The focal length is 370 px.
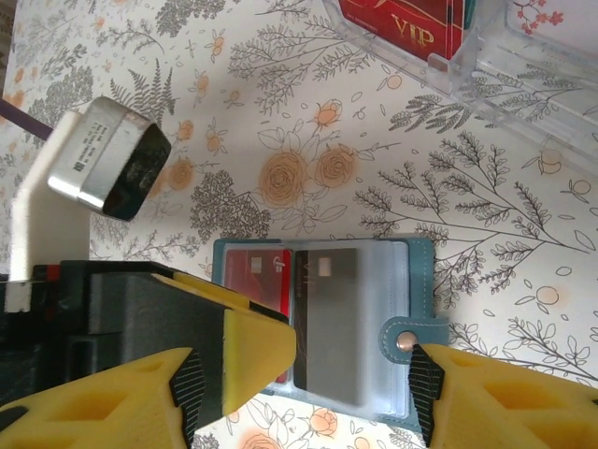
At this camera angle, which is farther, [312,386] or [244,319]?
[312,386]

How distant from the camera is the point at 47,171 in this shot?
136 mm

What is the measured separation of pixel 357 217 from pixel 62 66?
0.444m

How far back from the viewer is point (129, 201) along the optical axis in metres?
0.154

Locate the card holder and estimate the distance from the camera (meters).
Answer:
(376, 293), 0.208 meters

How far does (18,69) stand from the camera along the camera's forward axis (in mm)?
515

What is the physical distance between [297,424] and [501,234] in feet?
0.552

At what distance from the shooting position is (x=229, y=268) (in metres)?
0.264

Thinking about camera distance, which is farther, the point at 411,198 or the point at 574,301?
the point at 411,198

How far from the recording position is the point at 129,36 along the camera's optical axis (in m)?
0.384

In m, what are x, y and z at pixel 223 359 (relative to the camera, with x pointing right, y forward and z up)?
(-0.026, 0.120, -0.045)

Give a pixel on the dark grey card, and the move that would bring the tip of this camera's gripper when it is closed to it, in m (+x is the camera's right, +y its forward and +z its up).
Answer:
(327,328), offset (0.014, 0.127, -0.028)

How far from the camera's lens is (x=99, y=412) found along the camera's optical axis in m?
0.071

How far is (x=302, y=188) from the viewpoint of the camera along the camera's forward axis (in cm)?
25.3

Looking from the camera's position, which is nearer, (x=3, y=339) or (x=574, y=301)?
(x=3, y=339)

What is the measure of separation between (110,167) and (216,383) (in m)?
0.088

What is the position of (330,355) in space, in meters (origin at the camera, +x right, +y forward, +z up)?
(0.017, 0.217, -0.079)

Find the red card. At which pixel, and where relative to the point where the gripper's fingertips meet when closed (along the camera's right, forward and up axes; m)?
(258, 281), offset (-0.031, 0.156, -0.003)

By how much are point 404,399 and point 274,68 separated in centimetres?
24.2

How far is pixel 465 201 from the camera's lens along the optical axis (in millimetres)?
200
